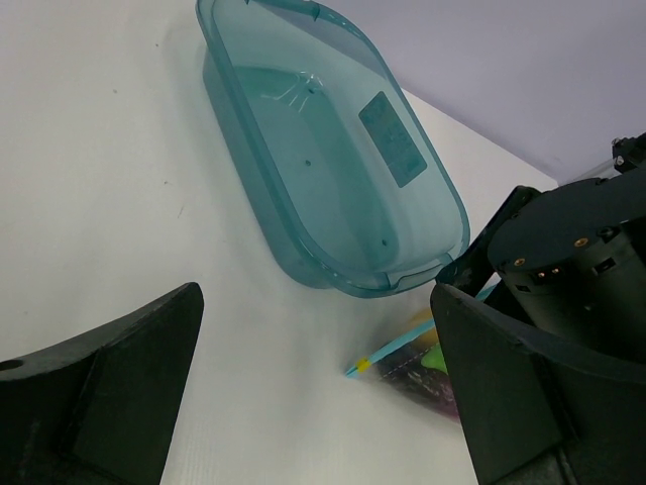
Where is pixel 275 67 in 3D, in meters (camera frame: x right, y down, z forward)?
(-0.066, -0.237, 0.519)

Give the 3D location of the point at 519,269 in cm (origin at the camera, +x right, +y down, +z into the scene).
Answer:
(7.5, 0.9, 15.1)

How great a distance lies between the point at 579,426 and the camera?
2.63 inches

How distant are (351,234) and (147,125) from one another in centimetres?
24.4

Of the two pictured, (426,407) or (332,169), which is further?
(332,169)

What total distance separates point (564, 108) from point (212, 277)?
734mm

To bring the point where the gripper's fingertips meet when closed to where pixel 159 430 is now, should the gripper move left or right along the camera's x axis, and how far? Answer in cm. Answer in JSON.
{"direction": "left", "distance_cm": 4.5}

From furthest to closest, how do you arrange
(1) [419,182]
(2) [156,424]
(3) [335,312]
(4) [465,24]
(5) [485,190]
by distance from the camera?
(5) [485,190], (4) [465,24], (1) [419,182], (3) [335,312], (2) [156,424]

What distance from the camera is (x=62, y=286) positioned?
11.08 inches

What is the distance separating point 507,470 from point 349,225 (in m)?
0.384

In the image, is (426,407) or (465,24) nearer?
(426,407)

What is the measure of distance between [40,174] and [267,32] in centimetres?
31.1

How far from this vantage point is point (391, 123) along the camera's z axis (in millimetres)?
510

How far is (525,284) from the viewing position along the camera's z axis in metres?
0.153

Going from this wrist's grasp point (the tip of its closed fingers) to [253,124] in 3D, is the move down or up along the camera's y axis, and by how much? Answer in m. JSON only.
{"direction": "up", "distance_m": 0.124}

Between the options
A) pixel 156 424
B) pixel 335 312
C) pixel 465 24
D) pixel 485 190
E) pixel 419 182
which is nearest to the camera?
pixel 156 424

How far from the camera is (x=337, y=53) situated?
0.527 m

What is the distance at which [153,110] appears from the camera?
39.3cm

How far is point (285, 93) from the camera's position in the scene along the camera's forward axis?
51.4 centimetres

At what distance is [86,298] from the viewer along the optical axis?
286 millimetres

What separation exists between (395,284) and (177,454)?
0.212 m

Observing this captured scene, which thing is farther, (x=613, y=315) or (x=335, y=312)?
(x=335, y=312)

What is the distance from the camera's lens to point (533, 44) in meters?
0.628

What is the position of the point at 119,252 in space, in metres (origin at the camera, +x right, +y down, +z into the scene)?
(-0.164, 0.005, 0.313)

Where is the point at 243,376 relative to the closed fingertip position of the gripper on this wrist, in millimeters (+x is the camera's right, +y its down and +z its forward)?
(-64, 87, 173)

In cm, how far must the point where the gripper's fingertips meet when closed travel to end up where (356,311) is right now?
27.4

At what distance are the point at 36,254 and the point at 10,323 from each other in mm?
52
